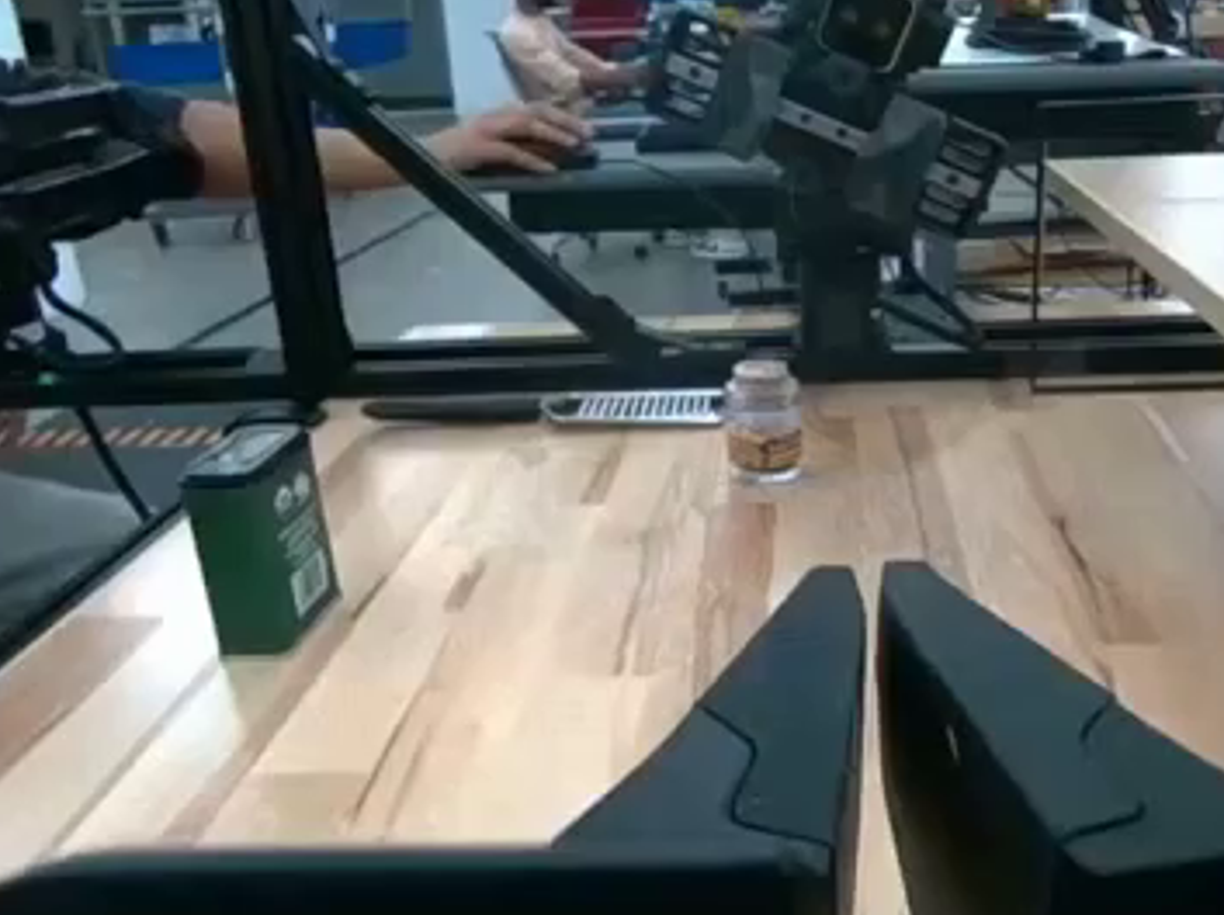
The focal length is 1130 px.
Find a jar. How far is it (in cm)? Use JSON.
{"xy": [761, 389], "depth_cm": 60.0}
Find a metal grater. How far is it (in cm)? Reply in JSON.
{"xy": [670, 407], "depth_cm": 72.1}
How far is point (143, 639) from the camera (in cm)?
48.0
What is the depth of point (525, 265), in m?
0.745
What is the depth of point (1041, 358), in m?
0.758
